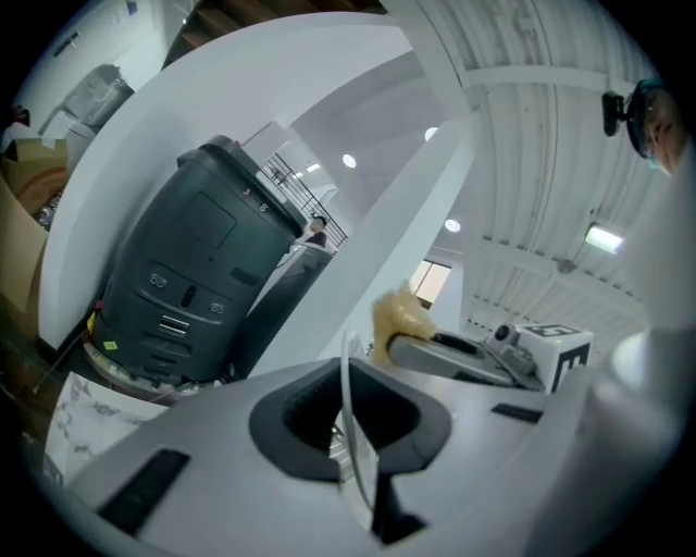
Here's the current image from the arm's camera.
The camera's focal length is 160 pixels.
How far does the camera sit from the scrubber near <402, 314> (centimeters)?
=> 12.1cm
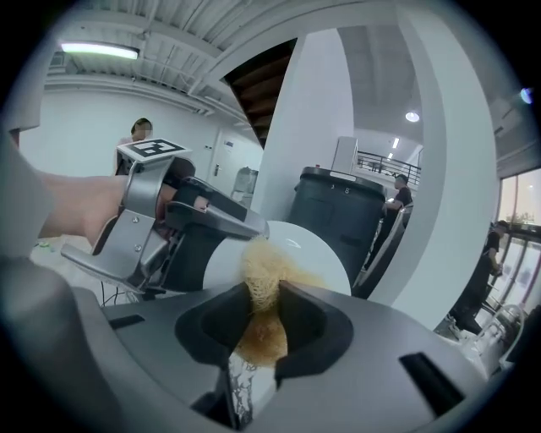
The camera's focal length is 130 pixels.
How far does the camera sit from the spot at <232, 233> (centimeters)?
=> 13.1cm
